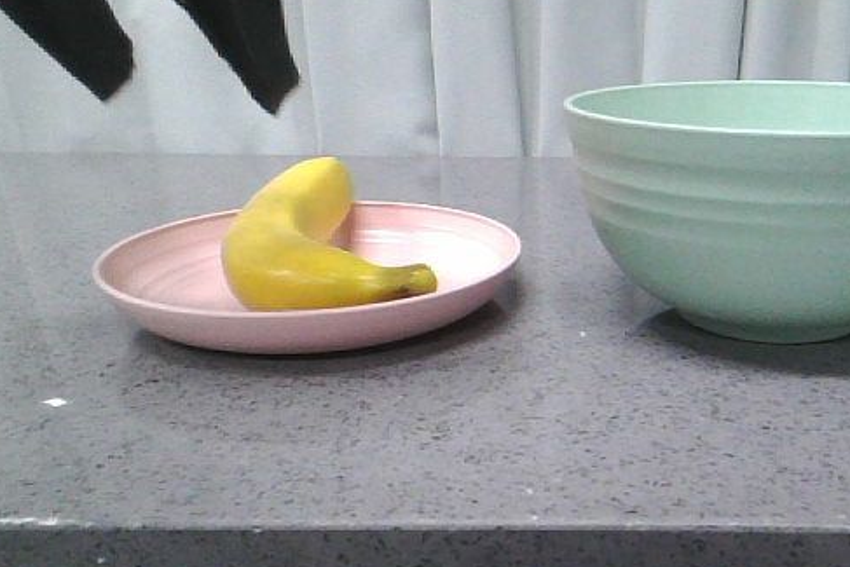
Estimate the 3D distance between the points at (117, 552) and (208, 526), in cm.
2.9
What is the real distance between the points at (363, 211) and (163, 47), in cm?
45.1
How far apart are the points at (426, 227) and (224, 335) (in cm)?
18.9
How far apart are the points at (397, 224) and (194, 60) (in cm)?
44.5
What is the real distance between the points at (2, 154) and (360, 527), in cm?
81.8
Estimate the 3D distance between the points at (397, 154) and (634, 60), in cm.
24.6
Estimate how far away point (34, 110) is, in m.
0.83
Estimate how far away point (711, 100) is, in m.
0.47
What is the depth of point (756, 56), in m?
0.80
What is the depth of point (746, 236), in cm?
31.4
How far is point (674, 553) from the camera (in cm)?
25.3
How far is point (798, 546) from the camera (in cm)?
25.2
